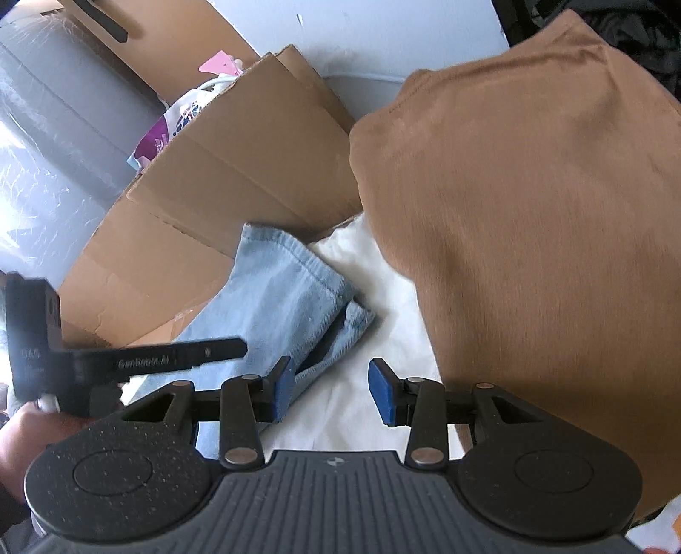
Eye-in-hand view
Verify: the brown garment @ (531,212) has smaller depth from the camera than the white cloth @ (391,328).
yes
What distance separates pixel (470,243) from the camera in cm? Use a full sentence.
Looking through the camera, pixel (470,243) is about 13.1 centimeters away.
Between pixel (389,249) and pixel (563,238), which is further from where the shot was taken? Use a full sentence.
From the camera's viewpoint, the farther of pixel (563,238) and pixel (389,249) is pixel (389,249).
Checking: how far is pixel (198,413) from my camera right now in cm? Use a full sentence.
By my estimate, pixel (198,413) is 8.6 centimeters from the camera.
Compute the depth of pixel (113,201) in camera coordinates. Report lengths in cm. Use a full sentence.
The depth of pixel (113,201) is 43.4 centimeters.
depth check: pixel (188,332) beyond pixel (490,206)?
yes
